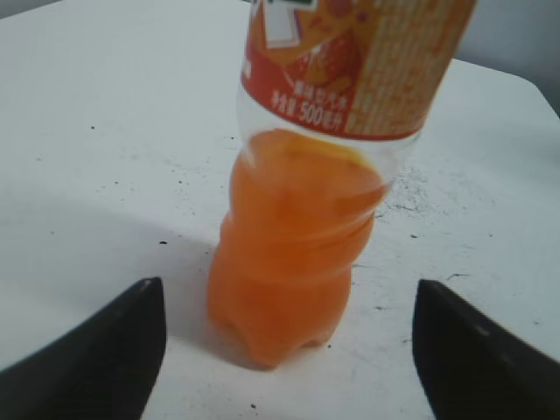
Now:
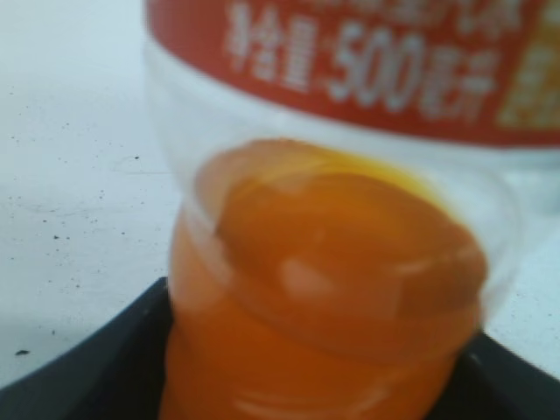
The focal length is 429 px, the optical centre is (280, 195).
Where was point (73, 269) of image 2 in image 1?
[191, 203]
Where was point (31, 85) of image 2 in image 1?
[161, 74]
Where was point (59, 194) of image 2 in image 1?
[182, 155]
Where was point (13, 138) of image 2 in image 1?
[151, 113]
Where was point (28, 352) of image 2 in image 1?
[166, 243]
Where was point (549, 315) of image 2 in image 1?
[511, 292]
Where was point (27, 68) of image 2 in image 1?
[158, 60]
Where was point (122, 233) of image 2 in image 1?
[221, 186]
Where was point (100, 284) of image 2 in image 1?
[206, 214]
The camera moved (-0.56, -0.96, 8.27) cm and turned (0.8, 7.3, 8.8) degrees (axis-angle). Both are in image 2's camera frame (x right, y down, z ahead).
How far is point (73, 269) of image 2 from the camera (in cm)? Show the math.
Same point in image 1: (191, 203)
Lens distortion: small
With the camera's turn undone = (191, 203) rotated by (-0.8, -7.3, -8.8) degrees = (135, 228)
Parallax in x = 135 − 73 = 62 px
Pixels from centre = 135 − 280 = -145 px
Depth = (focal length × move right − pixels from centre × move ahead) ÷ parallax = (429 × (-0.56) − (-145) × 8.27) ÷ 62 = (-240.24 − (-1199.15)) ÷ 62 = 958.91 ÷ 62 = 15.5 cm
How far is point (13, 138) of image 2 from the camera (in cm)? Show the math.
Same point in image 1: (151, 113)
Lens distortion: small
With the camera's turn undone = (151, 113) rotated by (-0.8, -7.3, -8.8) degrees = (78, 141)
Parallax in x = 78 − 13 = 65 px
Pixels from centre = 78 − 280 = -202 px
Depth = (focal length × move right − pixels from centre × move ahead) ÷ parallax = (429 × (-0.56) − (-202) × 8.27) ÷ 65 = (-240.24 − (-1670.54)) ÷ 65 = 1430.3 ÷ 65 = 22.0 cm
